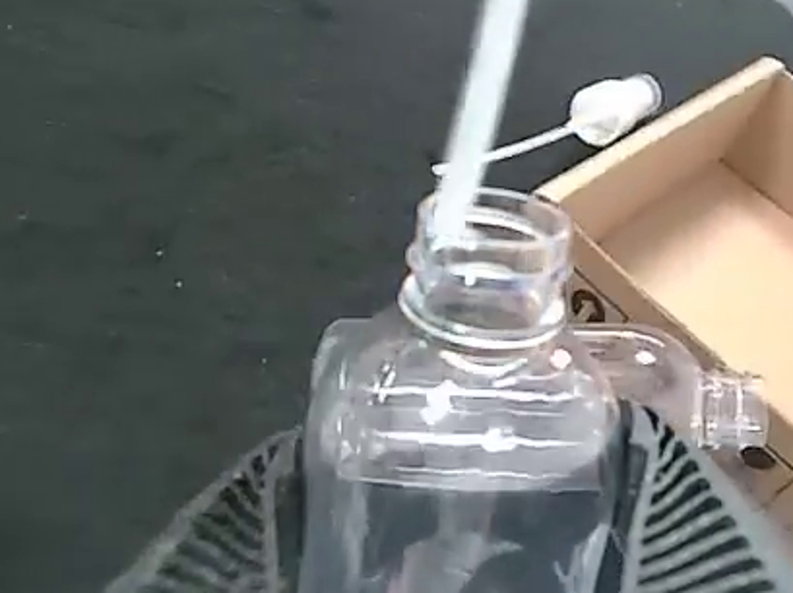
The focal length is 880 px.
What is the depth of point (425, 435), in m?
0.11
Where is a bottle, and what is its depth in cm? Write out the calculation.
Location: (460, 462)
Edge pixels: (305, 470), (613, 486)
Span in pixels = sqrt((613 - 305)^2 + (486 - 470)^2) = 308 px
Physical span: about 4.0 cm
Distance = focal length * physical span / span in pixels = 880 * 4.0 / 308 = 11.4 cm
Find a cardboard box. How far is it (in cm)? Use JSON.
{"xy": [753, 227], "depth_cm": 34.6}
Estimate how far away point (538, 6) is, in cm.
38.9
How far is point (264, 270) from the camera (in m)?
0.26
